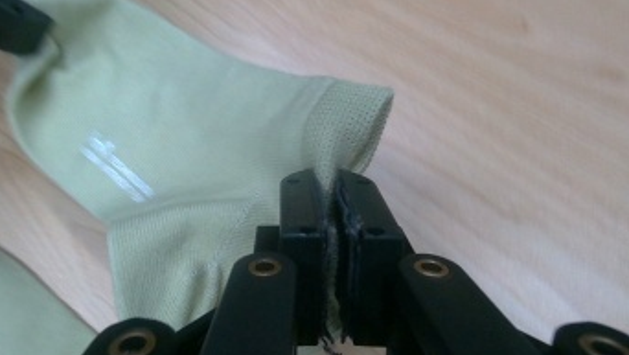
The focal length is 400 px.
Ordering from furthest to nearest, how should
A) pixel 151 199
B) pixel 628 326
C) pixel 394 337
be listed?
pixel 628 326 → pixel 151 199 → pixel 394 337

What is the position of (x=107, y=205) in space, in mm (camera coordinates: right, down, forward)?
(-77, 10, 143)

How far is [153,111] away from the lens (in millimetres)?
153

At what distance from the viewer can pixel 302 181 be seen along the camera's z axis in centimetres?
9.7

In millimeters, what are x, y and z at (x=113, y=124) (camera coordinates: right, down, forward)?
(-82, -22, 157)

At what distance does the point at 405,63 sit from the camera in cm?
20.7

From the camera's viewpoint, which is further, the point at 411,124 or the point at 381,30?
the point at 381,30

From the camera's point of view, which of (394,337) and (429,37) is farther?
(429,37)

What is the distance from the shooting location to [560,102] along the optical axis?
20.1cm

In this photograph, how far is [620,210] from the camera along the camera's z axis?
0.181 m

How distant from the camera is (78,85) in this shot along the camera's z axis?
0.546 ft

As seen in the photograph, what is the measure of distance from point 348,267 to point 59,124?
14.8cm

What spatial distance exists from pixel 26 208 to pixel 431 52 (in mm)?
210

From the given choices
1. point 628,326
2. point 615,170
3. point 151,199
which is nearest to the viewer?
point 151,199

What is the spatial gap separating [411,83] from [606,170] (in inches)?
3.72

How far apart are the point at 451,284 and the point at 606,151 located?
0.549 feet

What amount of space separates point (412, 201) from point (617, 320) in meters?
0.090

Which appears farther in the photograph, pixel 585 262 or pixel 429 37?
pixel 429 37

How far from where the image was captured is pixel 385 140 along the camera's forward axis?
19.1 cm

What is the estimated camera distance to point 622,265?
0.565ft

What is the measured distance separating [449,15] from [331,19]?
0.062 meters

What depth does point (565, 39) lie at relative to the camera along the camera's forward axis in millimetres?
215

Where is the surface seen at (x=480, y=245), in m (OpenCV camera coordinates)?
(0.070, 0.029, 0.173)
